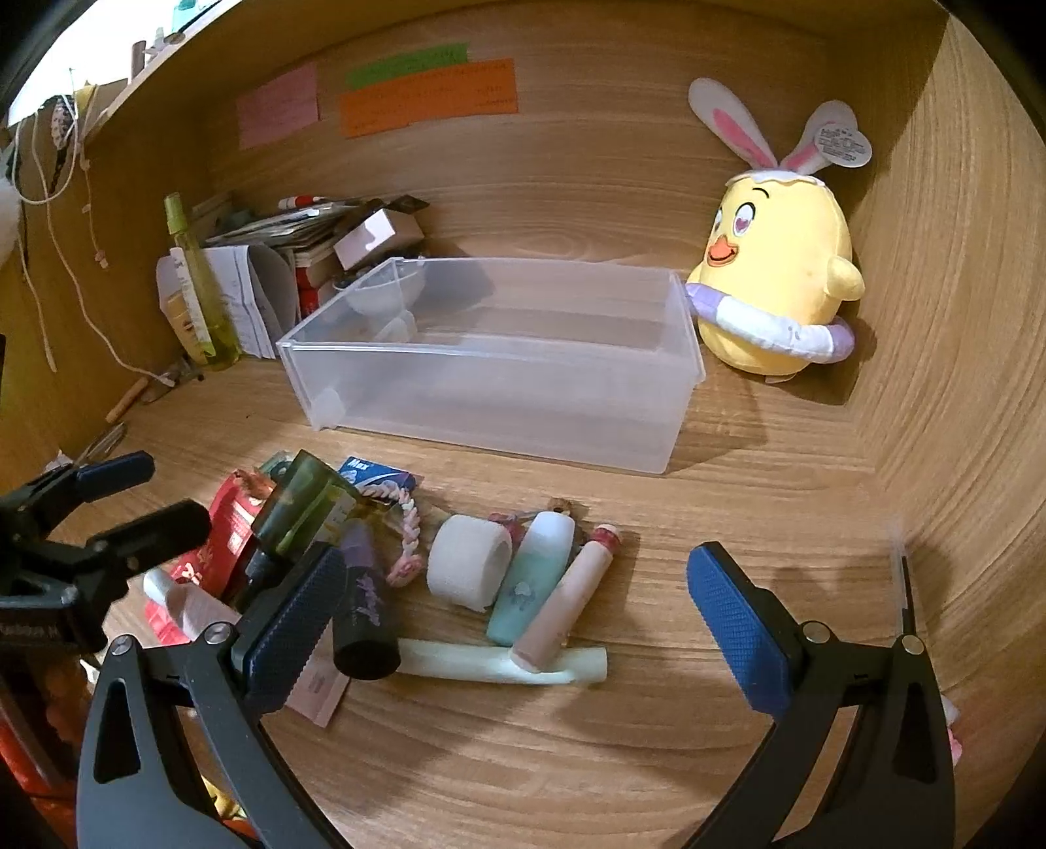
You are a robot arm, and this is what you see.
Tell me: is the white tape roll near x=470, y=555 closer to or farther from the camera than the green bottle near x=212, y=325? closer
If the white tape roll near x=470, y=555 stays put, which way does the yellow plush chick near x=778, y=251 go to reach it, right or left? left
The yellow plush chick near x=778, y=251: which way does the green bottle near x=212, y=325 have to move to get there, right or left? right
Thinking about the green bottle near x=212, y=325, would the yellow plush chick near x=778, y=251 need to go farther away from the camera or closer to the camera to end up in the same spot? farther
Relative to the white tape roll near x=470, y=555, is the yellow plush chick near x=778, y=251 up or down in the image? up
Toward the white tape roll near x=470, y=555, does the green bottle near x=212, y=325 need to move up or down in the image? down
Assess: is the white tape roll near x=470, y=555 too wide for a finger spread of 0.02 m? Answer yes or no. yes
